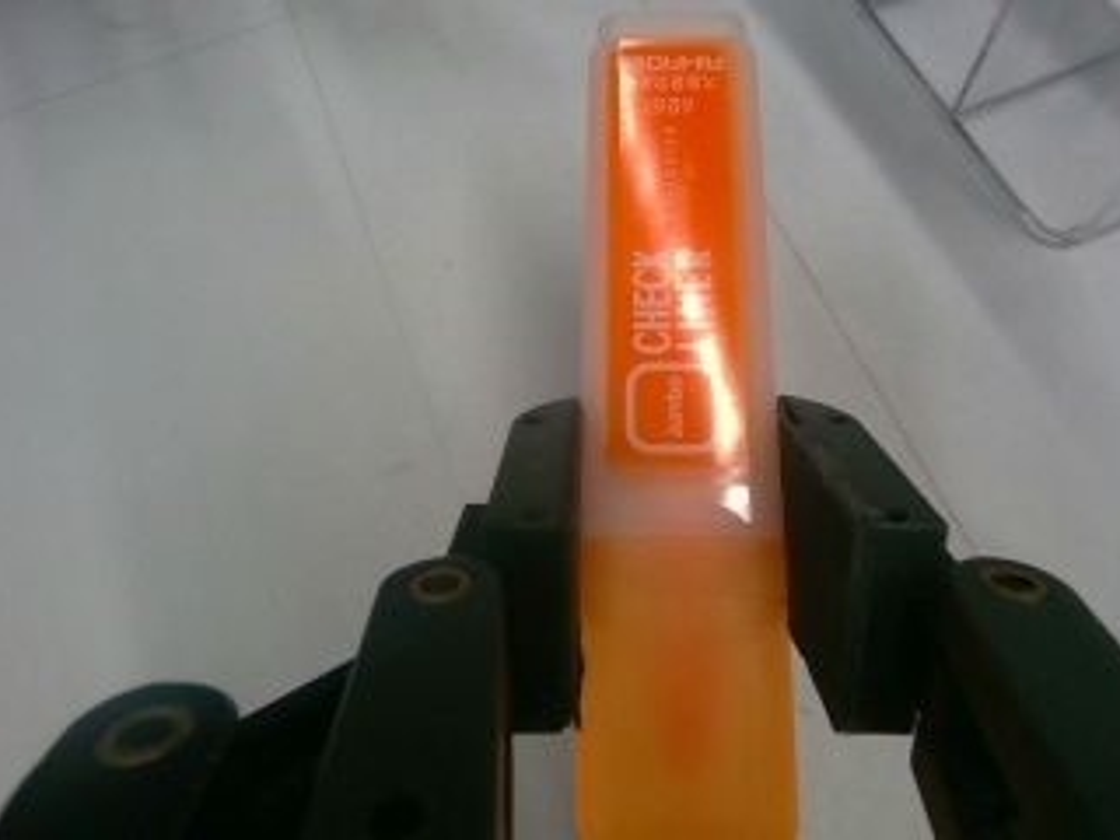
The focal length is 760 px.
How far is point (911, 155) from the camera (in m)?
0.18
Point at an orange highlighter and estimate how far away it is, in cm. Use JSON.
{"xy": [687, 778], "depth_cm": 7.1}
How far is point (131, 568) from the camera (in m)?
0.16
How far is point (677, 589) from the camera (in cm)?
7.6
